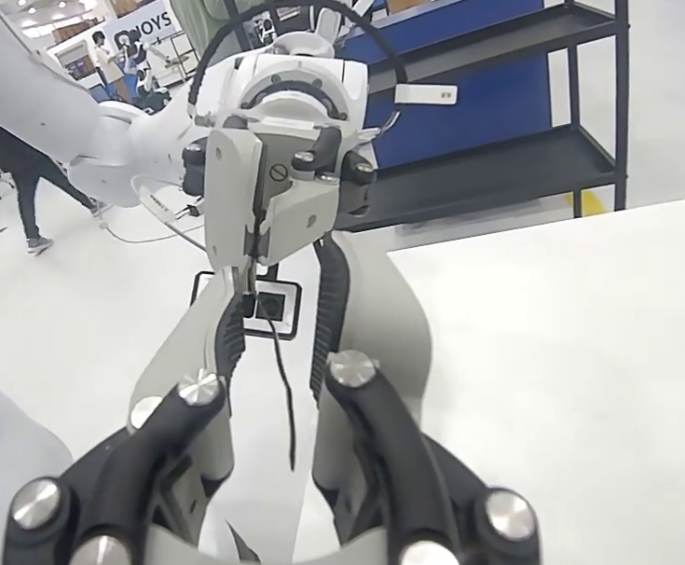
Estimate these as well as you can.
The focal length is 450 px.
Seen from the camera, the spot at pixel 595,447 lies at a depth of 0.370 m.
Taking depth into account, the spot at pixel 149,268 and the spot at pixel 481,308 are 2.203 m apart.
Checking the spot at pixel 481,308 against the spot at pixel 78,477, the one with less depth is the spot at pixel 78,477.
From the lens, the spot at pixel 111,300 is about 2.154 m away.
